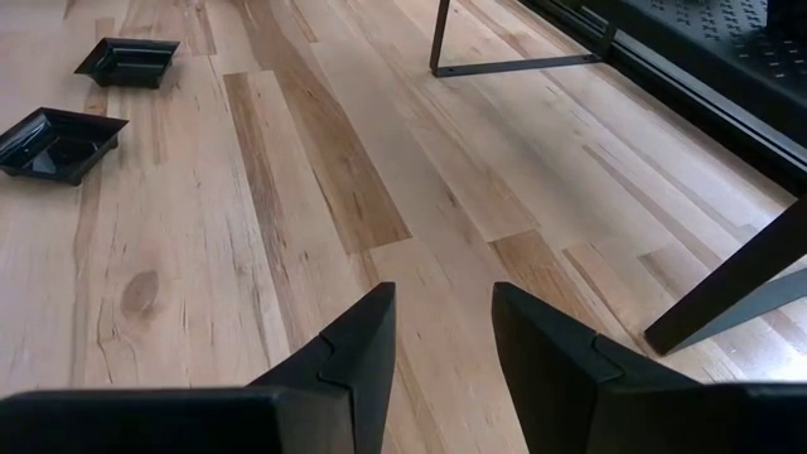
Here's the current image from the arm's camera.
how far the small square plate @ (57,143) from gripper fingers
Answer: around 31.2 centimeters
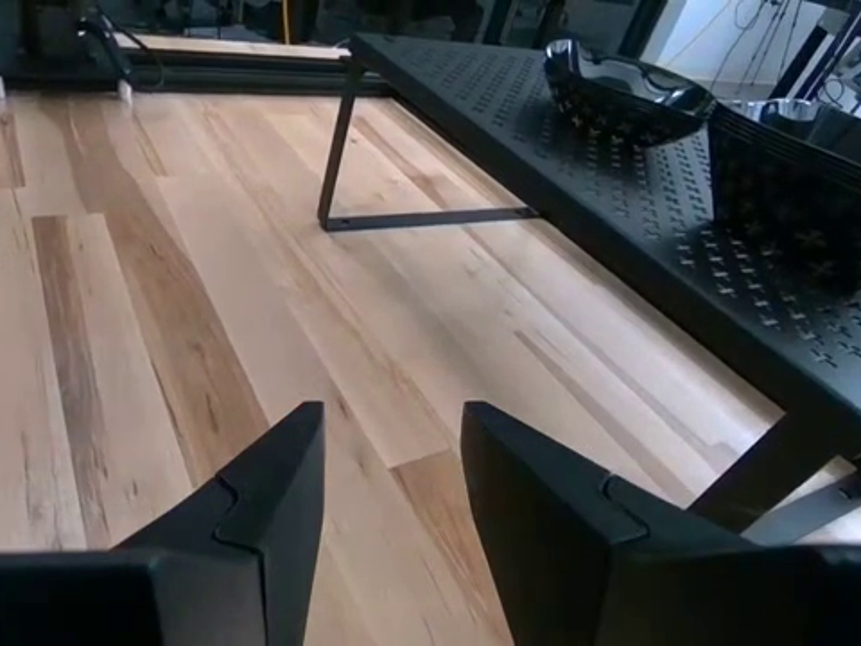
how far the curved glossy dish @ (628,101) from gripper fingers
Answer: around 22.1 centimeters
